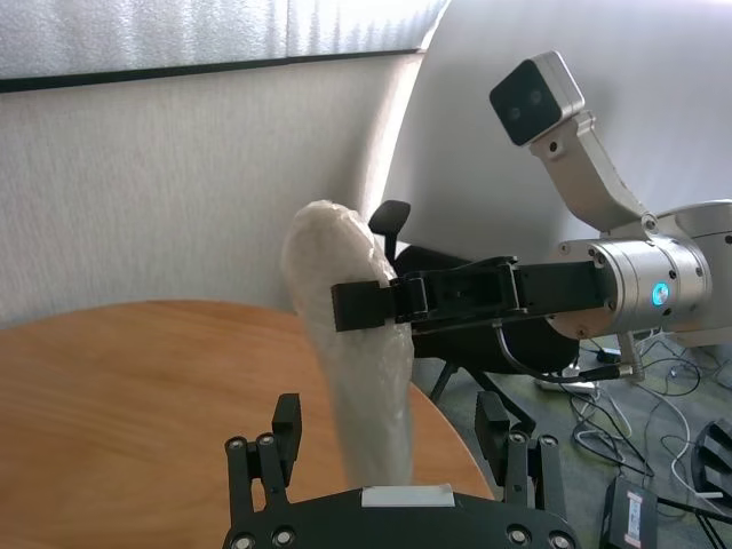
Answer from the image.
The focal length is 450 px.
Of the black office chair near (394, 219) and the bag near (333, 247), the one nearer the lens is the bag.
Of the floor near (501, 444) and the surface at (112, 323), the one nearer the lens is the floor near (501, 444).
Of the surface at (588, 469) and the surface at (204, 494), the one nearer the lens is the surface at (204, 494).
